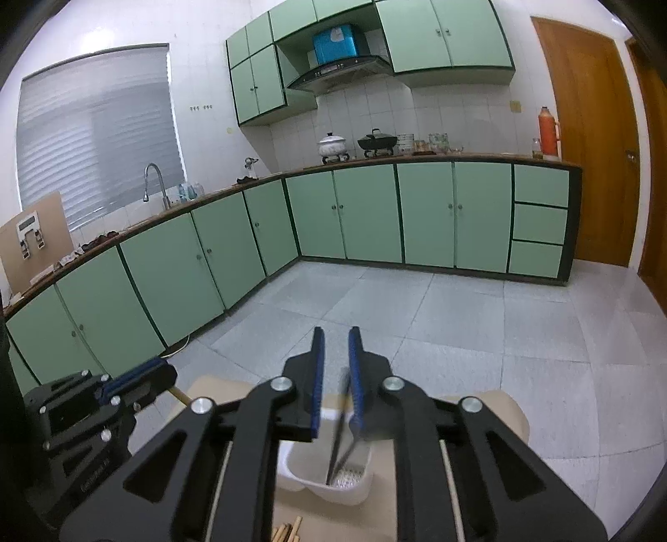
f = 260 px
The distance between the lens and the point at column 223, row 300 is 158.0 centimetres.
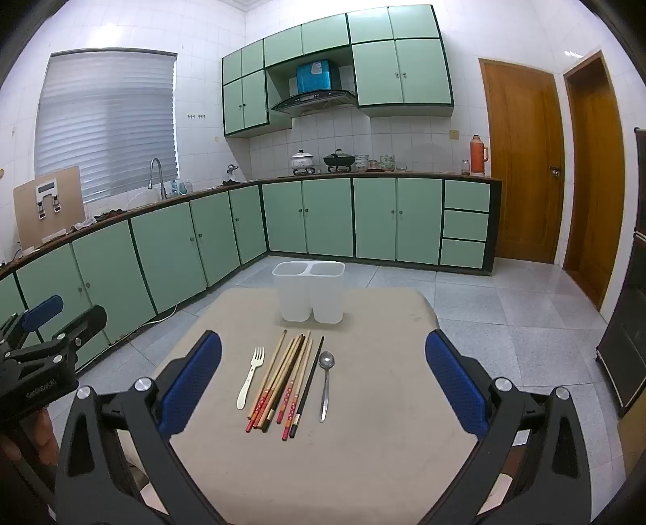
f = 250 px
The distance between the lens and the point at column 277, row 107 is 201.6 centimetres.
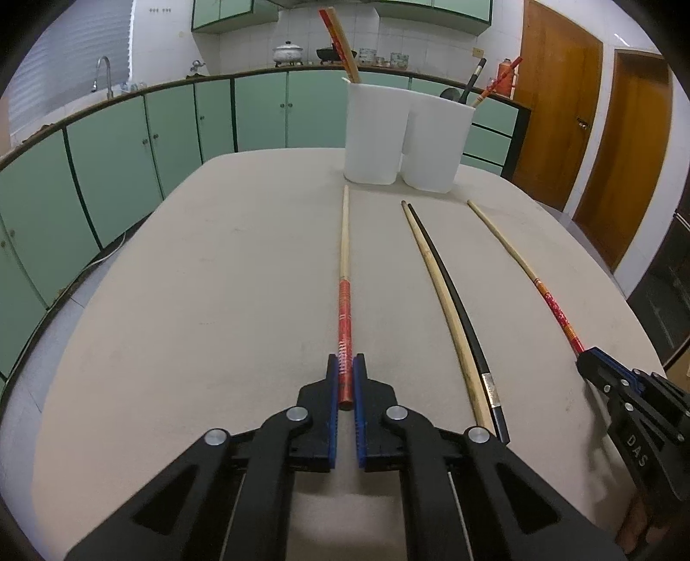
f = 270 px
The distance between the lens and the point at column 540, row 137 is 155.7 centimetres.
